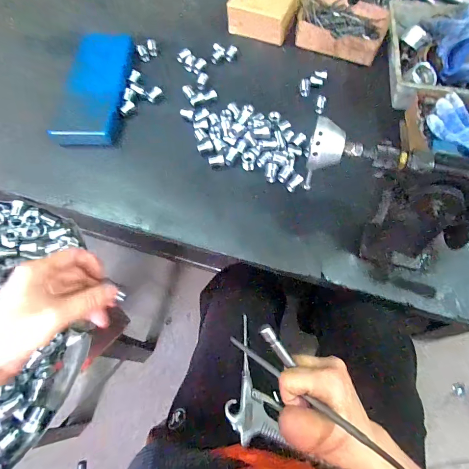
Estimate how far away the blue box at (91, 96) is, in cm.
55.0
